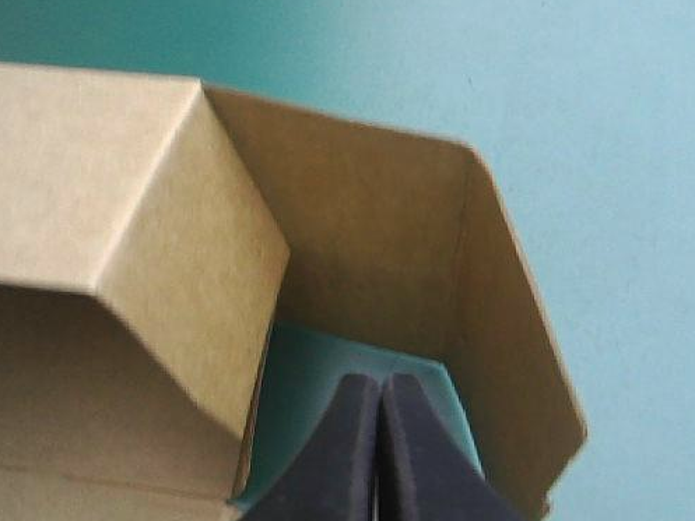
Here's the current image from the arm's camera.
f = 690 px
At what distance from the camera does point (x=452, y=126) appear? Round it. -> about 46 cm
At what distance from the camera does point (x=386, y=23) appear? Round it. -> about 51 cm
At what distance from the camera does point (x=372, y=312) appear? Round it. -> about 38 cm
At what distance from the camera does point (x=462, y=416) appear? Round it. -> about 38 cm
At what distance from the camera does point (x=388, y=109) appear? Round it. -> about 47 cm
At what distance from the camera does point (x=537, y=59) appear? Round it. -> about 48 cm
